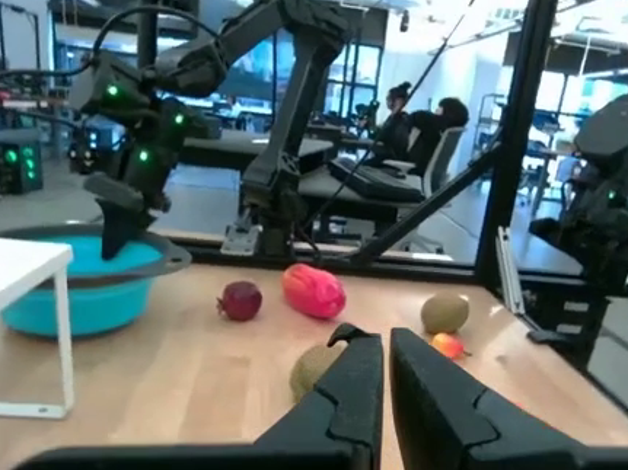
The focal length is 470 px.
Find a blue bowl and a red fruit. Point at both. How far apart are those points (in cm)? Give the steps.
Blue bowl: pixel (110, 284), depth ~ 43.8 cm
Red fruit: pixel (239, 301), depth ~ 55.5 cm
Gap across the image ~ 10.0 cm
Depth gap = 55.5 - 43.8 = 11.7 cm
Straight-line distance = sqrt(gap across the image**2 + depth gap**2) = sqrt(10.0**2 + 11.7**2) = 15.4 cm
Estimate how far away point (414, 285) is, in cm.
76.8
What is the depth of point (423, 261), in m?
0.839
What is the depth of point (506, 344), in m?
0.592
